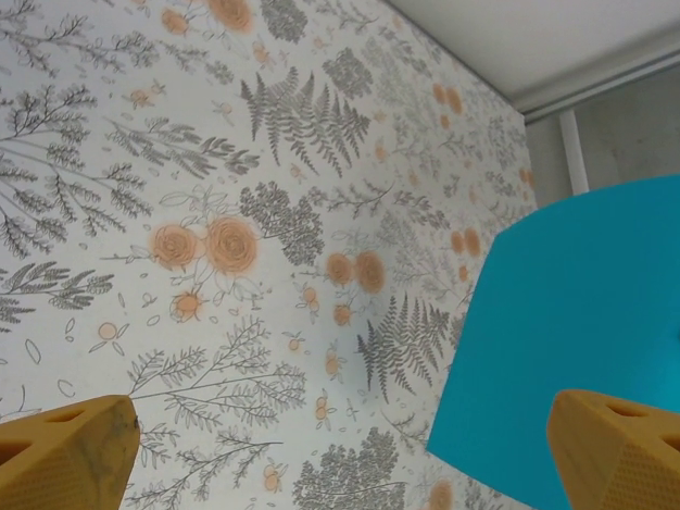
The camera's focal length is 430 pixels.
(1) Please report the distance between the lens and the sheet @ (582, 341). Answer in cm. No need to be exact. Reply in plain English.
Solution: The sheet @ (582, 341) sits about 23 cm away.
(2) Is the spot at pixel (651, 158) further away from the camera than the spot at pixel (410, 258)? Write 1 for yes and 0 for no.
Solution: 1
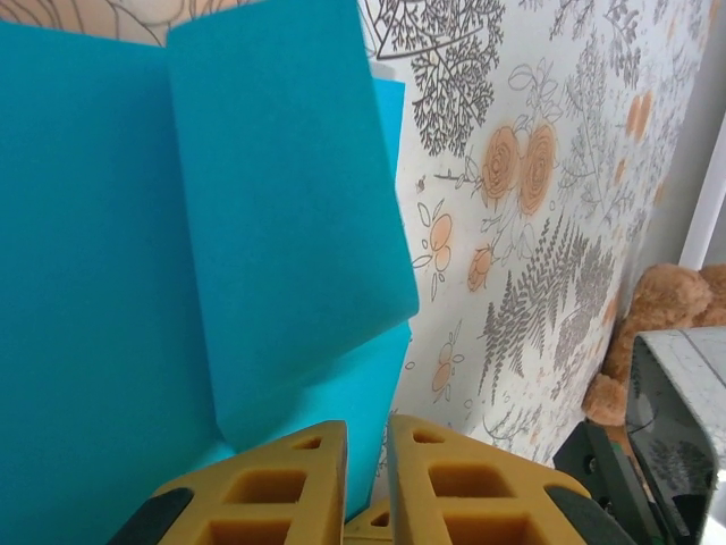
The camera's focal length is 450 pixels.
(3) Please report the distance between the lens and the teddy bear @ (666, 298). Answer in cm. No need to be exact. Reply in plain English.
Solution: The teddy bear @ (666, 298) sits about 44 cm away.
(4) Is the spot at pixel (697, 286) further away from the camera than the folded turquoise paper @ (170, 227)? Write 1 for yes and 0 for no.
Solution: 1
